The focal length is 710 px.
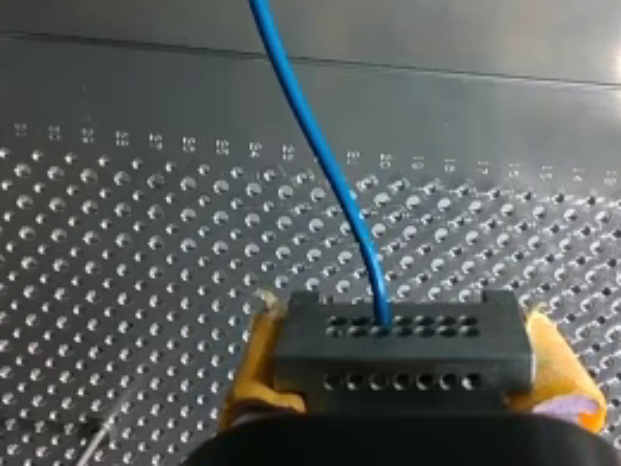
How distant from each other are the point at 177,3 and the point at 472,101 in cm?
17.9

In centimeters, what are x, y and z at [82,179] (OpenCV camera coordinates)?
(-13.9, -3.3, 46.0)

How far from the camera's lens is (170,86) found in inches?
17.22

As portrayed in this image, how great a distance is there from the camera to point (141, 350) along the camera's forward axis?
492 mm

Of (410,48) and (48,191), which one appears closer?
(410,48)

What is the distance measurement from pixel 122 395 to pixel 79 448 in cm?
5.4

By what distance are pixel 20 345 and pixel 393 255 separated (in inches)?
10.02

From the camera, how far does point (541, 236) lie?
0.44 m

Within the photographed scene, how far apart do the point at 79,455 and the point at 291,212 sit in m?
0.23

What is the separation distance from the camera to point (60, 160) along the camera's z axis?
0.46 meters

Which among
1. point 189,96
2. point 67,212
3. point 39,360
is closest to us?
point 189,96

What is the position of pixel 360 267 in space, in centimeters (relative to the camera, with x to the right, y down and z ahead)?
(3.2, 2.2, 46.0)

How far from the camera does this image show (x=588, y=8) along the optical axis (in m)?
0.40

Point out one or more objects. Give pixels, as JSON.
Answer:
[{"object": "connector", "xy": [405, 336]}, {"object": "blue cable", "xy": [312, 136]}]

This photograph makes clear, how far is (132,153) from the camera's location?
45.2cm

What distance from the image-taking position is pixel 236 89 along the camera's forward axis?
434 mm

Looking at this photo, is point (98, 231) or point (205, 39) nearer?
point (205, 39)

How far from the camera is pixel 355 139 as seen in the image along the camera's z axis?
17.12 inches
